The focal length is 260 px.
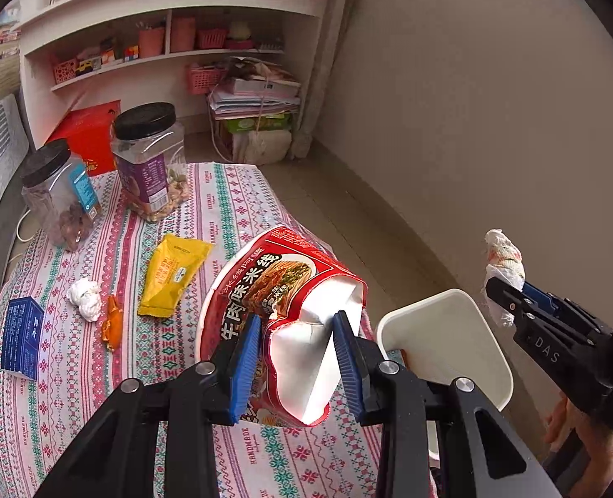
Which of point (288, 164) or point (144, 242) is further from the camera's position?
point (288, 164)

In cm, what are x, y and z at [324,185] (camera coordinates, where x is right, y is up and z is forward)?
(6.9, 24.3, 96.9)

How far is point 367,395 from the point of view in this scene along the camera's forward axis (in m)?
0.068

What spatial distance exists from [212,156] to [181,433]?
1.066m

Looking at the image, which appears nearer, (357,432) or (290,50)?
(357,432)

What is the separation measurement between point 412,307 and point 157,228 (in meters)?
0.401

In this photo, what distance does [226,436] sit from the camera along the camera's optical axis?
0.642 ft

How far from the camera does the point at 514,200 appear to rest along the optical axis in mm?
454

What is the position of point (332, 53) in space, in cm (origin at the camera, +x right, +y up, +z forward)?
(10.0, 69.4, 71.0)

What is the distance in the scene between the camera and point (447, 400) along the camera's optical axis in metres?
0.062

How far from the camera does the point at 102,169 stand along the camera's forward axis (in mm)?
659

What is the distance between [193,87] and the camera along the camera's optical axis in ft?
2.659

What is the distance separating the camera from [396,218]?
80.7 cm

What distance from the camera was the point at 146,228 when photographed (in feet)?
1.129

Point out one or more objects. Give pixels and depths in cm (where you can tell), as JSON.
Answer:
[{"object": "white paper ball", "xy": [84, 298], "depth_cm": 21.8}, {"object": "yellow snack packet", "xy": [175, 273], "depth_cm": 30.2}, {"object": "small orange wrapper", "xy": [113, 329], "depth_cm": 22.1}, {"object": "beige wall", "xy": [469, 127], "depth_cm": 50.3}, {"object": "blue box", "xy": [21, 342]}, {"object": "crushed red instant-noodle cup", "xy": [277, 298], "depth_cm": 11.8}]

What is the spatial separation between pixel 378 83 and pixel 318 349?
2.835ft

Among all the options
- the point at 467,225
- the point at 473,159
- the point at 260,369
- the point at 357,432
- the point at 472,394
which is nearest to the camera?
the point at 472,394

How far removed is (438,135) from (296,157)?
0.592 m
